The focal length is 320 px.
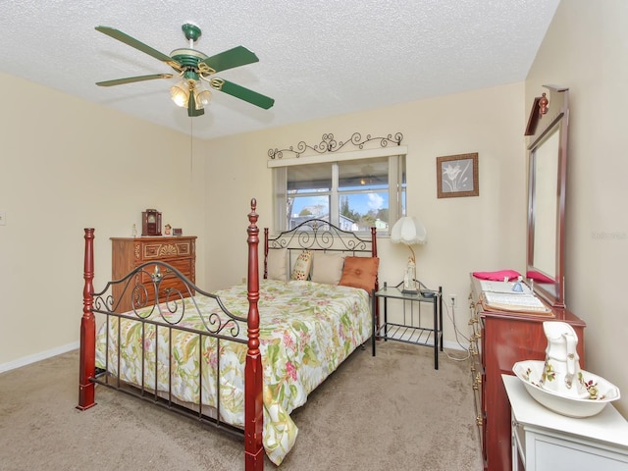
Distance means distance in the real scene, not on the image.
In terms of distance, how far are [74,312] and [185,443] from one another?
2.38 m

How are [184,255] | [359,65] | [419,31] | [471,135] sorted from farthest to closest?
[184,255]
[471,135]
[359,65]
[419,31]

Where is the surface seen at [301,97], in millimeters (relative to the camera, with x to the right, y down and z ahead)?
(-129, -1454, 3373)

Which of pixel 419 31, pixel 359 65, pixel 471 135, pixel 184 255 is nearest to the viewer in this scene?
pixel 419 31

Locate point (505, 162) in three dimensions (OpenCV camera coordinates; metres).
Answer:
(1.85, -0.70, 3.08)

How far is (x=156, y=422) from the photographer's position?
6.66 ft

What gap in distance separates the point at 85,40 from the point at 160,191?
7.00 ft

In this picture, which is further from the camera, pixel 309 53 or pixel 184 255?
pixel 184 255

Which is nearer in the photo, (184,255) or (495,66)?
(495,66)

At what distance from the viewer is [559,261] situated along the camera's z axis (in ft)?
5.42

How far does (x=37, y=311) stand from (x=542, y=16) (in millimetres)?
4787

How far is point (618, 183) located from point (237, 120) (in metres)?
3.76

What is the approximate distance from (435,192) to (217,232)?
3119mm

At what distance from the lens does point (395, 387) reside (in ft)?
8.18

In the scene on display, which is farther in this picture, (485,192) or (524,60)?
(485,192)

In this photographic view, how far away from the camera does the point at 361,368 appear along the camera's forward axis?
283cm

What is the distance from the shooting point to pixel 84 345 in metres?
2.21

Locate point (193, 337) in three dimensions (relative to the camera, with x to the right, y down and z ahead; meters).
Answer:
(-0.73, 0.61, 1.94)

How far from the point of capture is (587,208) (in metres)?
1.53

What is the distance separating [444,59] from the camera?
8.61ft

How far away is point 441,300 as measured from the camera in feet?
10.8

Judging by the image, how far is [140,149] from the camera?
158 inches

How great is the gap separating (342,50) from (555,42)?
1413 mm
